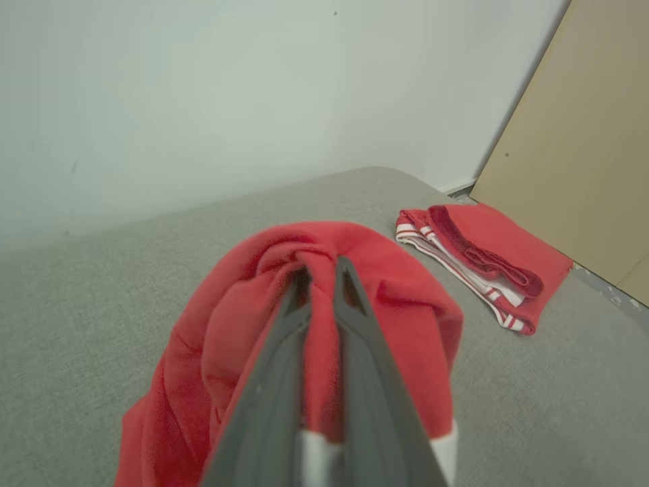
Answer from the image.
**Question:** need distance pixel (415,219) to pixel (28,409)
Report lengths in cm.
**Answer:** 38.4cm.

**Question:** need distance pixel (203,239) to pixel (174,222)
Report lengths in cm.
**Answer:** 4.3cm.

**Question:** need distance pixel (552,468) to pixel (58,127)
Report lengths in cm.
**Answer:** 59.0cm.

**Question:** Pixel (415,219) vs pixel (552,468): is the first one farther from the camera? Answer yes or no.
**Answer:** Yes.

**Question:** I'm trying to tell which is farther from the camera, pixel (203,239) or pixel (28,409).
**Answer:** Pixel (203,239).

